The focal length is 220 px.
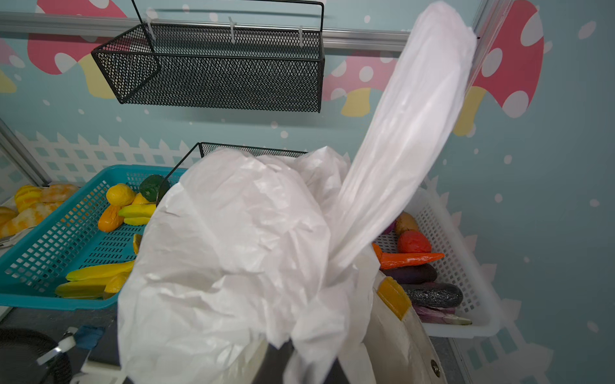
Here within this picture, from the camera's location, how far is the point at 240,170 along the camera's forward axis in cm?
10.3

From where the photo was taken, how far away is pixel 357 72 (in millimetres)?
498

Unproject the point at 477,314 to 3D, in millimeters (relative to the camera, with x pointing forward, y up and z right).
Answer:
(416, -210, 311)

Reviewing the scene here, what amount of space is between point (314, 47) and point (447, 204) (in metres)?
0.46

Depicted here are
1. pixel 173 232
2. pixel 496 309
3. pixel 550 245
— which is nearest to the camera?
pixel 173 232

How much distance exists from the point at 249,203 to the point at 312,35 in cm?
44.3

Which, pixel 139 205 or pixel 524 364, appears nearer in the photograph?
pixel 524 364

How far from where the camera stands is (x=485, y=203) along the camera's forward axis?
432mm

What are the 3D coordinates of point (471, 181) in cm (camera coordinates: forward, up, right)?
(46.8, 2.1, 34.5)

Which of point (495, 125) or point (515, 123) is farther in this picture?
point (495, 125)

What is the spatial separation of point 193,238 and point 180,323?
0.112 feet

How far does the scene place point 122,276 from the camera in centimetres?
41.9

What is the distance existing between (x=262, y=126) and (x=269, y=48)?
0.629 ft

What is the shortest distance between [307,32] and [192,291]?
46.9cm

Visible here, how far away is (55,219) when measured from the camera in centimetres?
46.5

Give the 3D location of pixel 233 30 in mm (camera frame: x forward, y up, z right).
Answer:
(419, 302, -148)

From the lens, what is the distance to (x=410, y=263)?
50.4 cm

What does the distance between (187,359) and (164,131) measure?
0.66m

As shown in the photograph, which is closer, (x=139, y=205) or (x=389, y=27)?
(x=389, y=27)

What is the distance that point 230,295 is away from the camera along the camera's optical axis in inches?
3.30

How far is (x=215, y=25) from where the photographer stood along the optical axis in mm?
416

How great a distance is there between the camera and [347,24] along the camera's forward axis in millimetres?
443

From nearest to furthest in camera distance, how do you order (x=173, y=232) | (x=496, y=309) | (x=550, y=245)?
(x=173, y=232) → (x=550, y=245) → (x=496, y=309)
